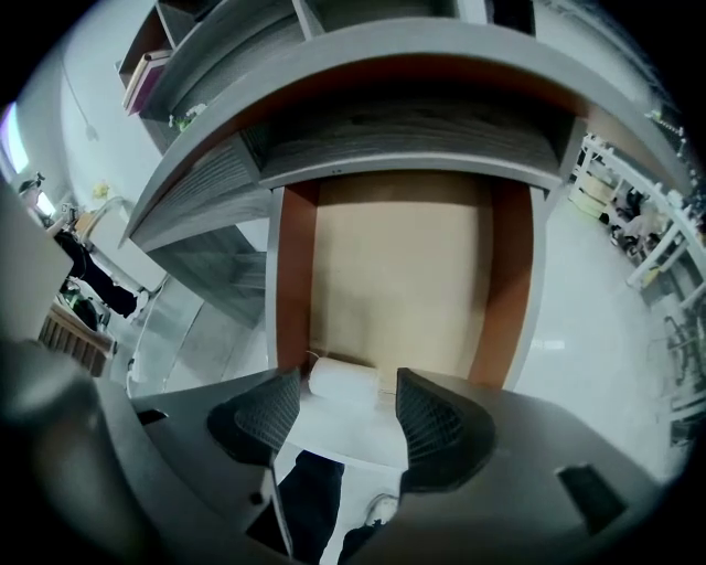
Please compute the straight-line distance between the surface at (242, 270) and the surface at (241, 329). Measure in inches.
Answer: ~9.2 in
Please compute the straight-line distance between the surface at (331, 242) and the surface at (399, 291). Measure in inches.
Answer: ~3.0 in
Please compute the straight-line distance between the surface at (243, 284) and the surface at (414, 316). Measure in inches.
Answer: ~23.8 in
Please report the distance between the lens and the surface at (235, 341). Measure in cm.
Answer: ~58.0 cm
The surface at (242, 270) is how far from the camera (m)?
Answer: ~0.540 m
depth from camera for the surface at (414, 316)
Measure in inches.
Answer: ~5.5 in
